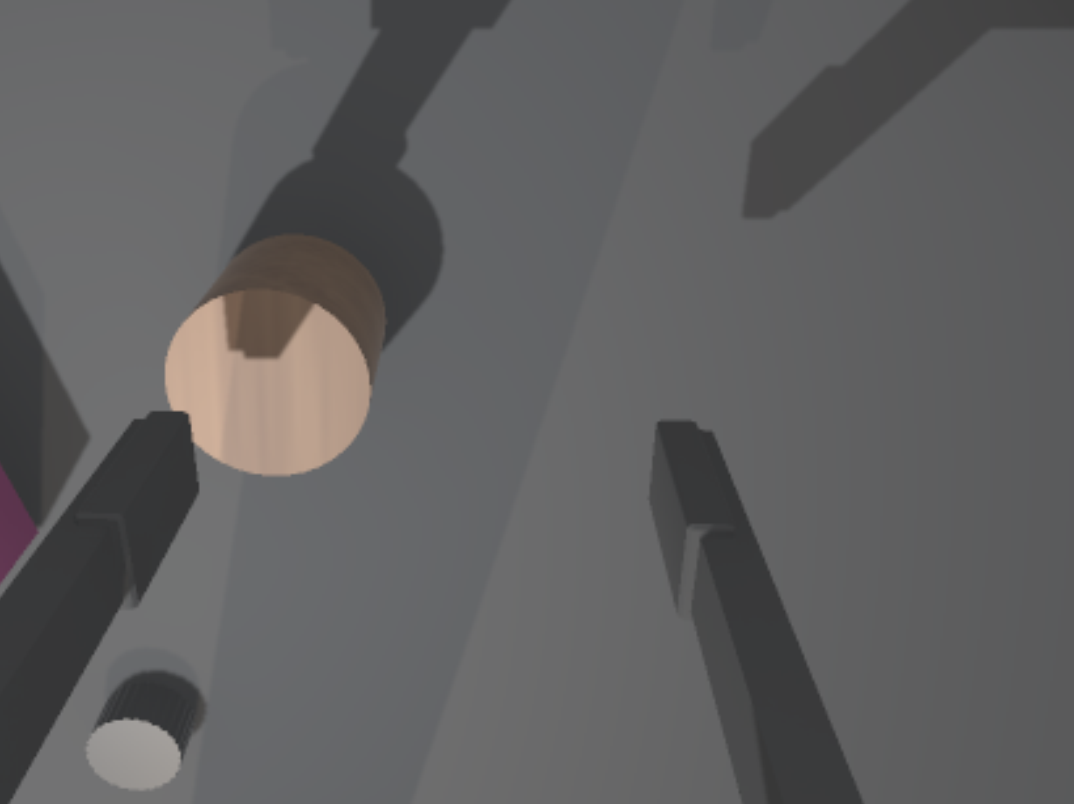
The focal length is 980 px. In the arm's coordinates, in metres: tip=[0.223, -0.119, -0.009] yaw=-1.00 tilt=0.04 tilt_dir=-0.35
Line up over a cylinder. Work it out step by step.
Cylinder: pixel (278, 357)
Where the gripper would land: (436, 315)
Offset right in the picture ≈ -0.024 m
Offset up in the picture ≈ 0.005 m, after correcting for the viewing angle (in raw pixels, the point is below the landing spot)
Picture right, in the arm's axes = (cos(yaw), sin(yaw)) = (cos(-1.00), sin(-1.00)) = (0.540, -0.841)
Picture up, in the arm's axes = (-sin(yaw), cos(yaw)) = (0.841, 0.540)
Move = offset right × picture right + offset up × picture up = -0.024 × (0.540, -0.841) + 0.005 × (0.841, 0.540) = (-0.009, 0.023) m
Target = tip + move = (0.223, -0.119) + (-0.009, 0.023) = (0.214, -0.096) m
Distance to move = √((-0.009)² + 0.023²) = 0.025 m
Lined up to begin with (within 0.02 m)? 0.025 ≥ 0.02, so no
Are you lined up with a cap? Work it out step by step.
Cap: pixel (140, 737)
Where the gripper would land: (436, 315)
Offset right in the picture ≈ -0.064 m
Offset up in the picture ≈ -0.093 m
Picture right, in the arm's axes = (cos(yaw), sin(yaw)) = (cos(-1.00), sin(-1.00)) = (0.540, -0.841)
Picture up, in the arm's axes = (-sin(yaw), cos(yaw)) = (0.841, 0.540)
Move = offset right × picture right + offset up × picture up = -0.064 × (0.540, -0.841) + (-0.093) × (0.841, 0.540) = (-0.113, 0.004) m
Target = tip + move = (0.223, -0.119) + (-0.113, 0.004) = (0.110, -0.115) m
Distance to move = √((-0.113)² + 0.004²) = 0.113 m
Lined up (within 0.02 m)? 0.113 ≥ 0.02, so no
